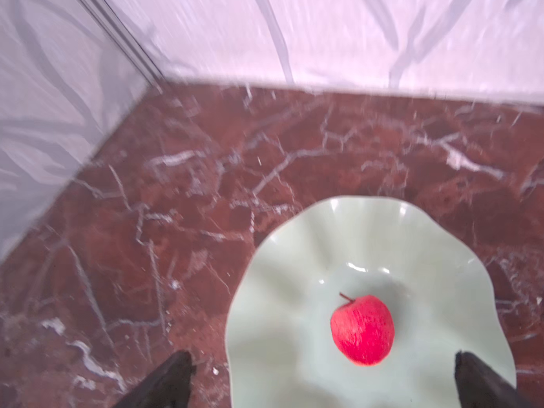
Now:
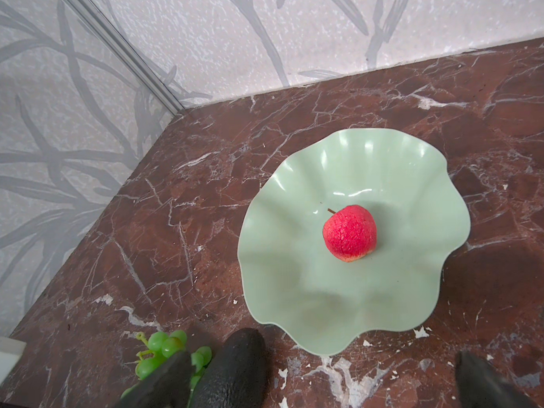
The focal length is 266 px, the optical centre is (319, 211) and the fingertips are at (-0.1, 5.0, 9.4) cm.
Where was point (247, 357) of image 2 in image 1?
out of view
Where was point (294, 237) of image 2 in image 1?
[292, 308]
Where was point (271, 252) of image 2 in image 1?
[265, 332]
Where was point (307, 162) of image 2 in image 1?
[316, 222]
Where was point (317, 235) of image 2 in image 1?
[320, 311]
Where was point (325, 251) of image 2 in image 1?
[331, 342]
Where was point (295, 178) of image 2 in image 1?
[301, 239]
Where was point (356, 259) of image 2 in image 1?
[369, 365]
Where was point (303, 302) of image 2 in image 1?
[296, 403]
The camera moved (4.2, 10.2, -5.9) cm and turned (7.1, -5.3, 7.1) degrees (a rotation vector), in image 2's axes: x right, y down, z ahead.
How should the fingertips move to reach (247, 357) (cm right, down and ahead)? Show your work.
Same point in image 1: out of view, so can't triangulate
Depth ≈ 24.2 cm
Right of the camera ≈ -6.6 cm
Down from the camera ≈ 12.5 cm
From the fingertips = (right, down, depth) - fingertips = (-6.6, 12.5, 24.2) - (-0.1, 5.0, 9.4) = (-6.5, 7.5, 14.8) cm
If I closed now, would that point be between the fingertips? no
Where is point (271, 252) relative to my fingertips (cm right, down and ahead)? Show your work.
Same point in image 1: (265, 332)
Lens distortion: small
Without the rotation = (265, 332) rotated by (-7.1, 5.3, -7.1) degrees = (306, 377)
Parallax in y = 377 - 252 = 125 px
Pixels from centre = 377 - 211 = 166 px
Depth = (focal length × move down - pixels from centre × move ahead) / parallax = (266 × 10.2 - 166 × (-5.9)) / 125 = (2713.2 - (-979.4)) / 125 = 3692.6 / 125 = 29.5 cm
Right of the camera ≈ -5.3 cm
Down from the camera ≈ 4.3 cm
From the fingertips = (right, down, depth) - fingertips = (-5.3, 4.3, 29.5) - (-0.1, 5.0, 9.4) = (-5.2, -0.7, 20.1) cm
If I closed now, would that point be between the fingertips? no
